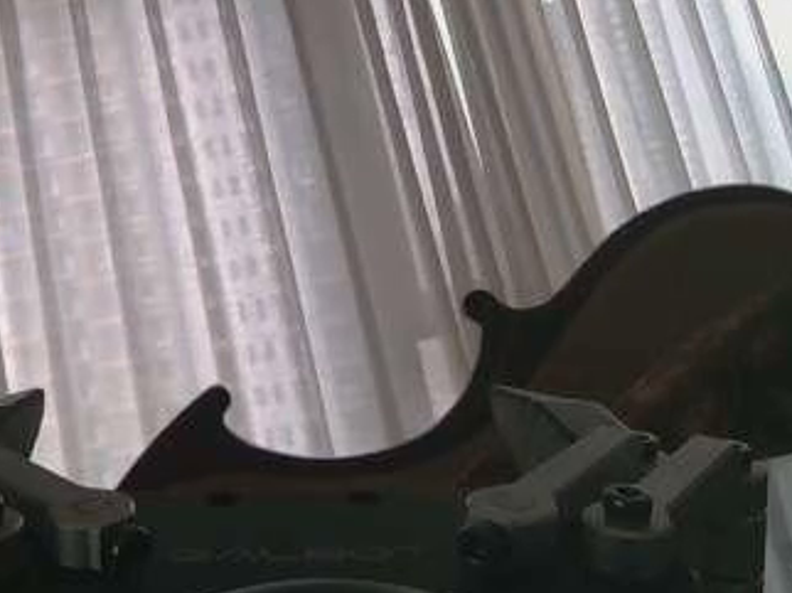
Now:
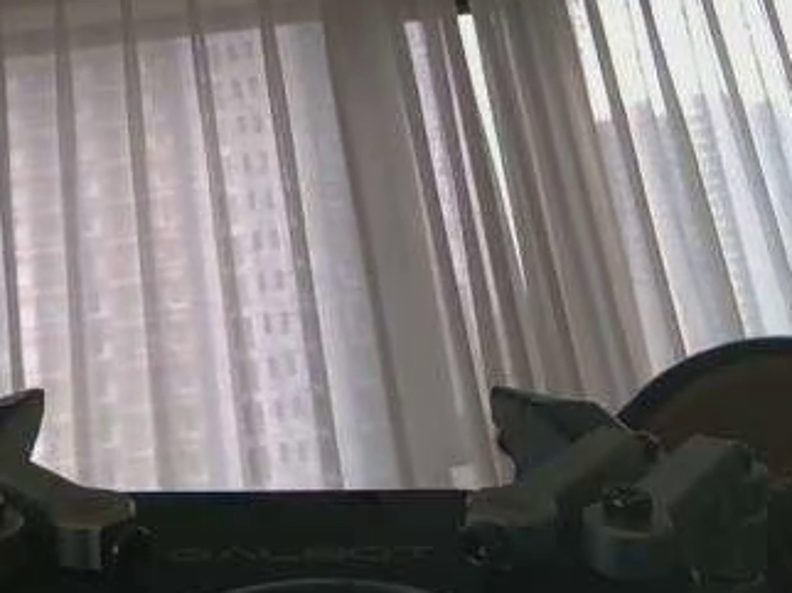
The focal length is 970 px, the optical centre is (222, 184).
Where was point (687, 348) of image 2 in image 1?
[638, 205]
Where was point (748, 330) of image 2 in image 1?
[695, 182]
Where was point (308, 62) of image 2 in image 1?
out of view
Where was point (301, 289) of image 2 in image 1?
[259, 191]
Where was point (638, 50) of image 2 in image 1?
out of view
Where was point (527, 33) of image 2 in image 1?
out of view
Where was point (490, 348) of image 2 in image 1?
[451, 228]
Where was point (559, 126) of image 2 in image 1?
[505, 1]
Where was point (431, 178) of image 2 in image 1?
[382, 61]
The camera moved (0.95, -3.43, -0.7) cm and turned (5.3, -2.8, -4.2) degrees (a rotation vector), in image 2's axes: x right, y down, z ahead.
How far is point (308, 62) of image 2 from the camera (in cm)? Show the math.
In image 1: out of view, so can't triangulate
Depth ≈ 268.8 cm
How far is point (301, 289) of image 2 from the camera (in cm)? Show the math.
In image 1: (259, 191)
Lens distortion: small
Without the rotation = (259, 191) rotated by (-5.3, 2.8, 4.2) degrees = (303, 286)
Shift in y = 286 − 289 = -3 px, too small to triangulate
Depth ≈ 252.3 cm
